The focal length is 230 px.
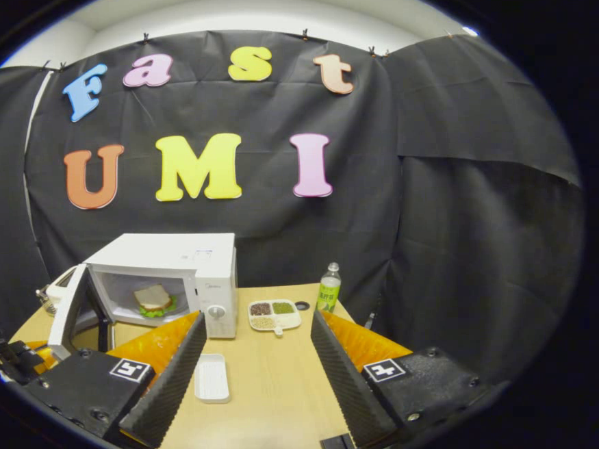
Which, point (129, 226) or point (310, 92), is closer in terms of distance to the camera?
point (129, 226)

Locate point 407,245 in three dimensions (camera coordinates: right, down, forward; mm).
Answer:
(543, 109, 989)

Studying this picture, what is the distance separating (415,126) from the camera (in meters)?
0.81

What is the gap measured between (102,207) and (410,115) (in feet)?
4.78

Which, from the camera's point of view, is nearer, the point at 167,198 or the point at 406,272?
the point at 167,198

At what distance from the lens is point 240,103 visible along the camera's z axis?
75.3 centimetres

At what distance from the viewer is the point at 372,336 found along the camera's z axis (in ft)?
0.34

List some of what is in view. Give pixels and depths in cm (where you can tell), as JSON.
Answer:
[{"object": "wooden worktop", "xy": [263, 403]}, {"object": "green bottle", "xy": [329, 289], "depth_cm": 63.2}, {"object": "sandwich", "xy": [153, 300], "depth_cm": 50.8}, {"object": "empty white tray", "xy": [211, 378], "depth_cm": 33.6}]

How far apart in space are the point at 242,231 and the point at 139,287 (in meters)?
0.48

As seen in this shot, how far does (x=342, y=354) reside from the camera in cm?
8.9

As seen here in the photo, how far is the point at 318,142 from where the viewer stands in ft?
2.84

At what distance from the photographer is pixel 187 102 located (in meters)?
0.68

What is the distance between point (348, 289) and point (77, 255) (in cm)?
138.3

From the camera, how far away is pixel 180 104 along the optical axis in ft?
2.19

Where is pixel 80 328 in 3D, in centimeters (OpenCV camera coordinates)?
(-52.0, 30.1, 26.6)

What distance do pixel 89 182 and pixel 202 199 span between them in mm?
536

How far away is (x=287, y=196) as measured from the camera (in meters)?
0.89
